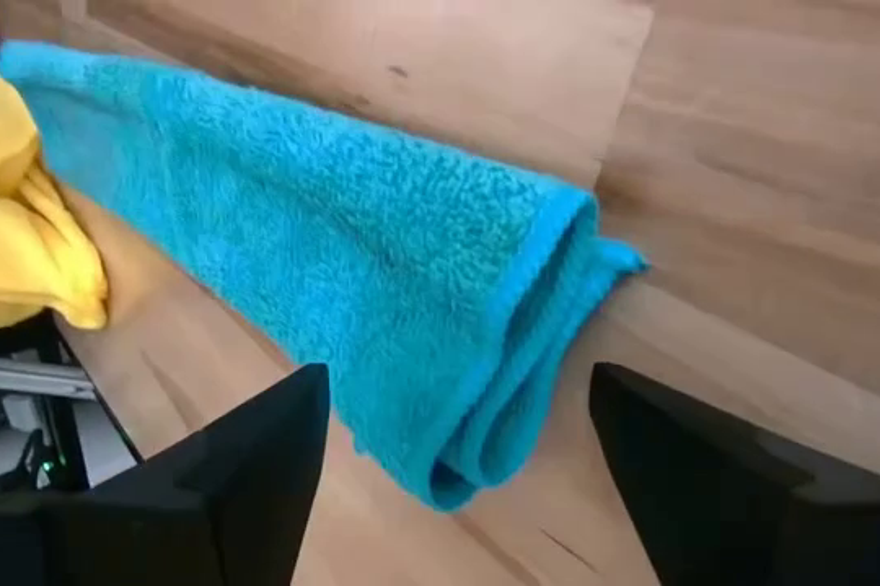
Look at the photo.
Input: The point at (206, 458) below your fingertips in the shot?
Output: Yes.
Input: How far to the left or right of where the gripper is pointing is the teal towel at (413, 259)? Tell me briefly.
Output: Just about 1.2cm left.
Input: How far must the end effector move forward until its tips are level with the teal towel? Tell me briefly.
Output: 1.0cm or so.
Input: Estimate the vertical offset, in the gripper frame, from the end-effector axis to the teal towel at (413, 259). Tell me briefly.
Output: It's 2.4cm up in the gripper's frame.
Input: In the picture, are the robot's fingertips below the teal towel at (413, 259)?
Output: Yes.
